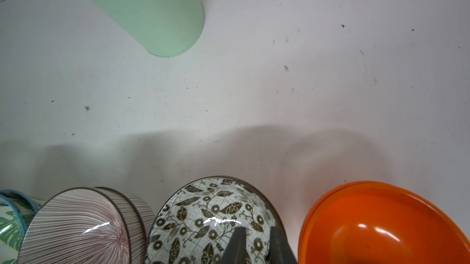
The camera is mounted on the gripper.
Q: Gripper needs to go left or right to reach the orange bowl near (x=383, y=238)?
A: right
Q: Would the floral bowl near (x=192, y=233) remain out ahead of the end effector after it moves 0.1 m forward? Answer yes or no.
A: no
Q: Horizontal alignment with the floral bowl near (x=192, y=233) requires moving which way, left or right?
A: left
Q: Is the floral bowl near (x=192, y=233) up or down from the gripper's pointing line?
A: down
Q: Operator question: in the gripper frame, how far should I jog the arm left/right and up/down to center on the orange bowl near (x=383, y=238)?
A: 11.5 cm to the right, 6.0 cm down
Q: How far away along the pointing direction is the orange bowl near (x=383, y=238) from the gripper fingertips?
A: 4.2 cm
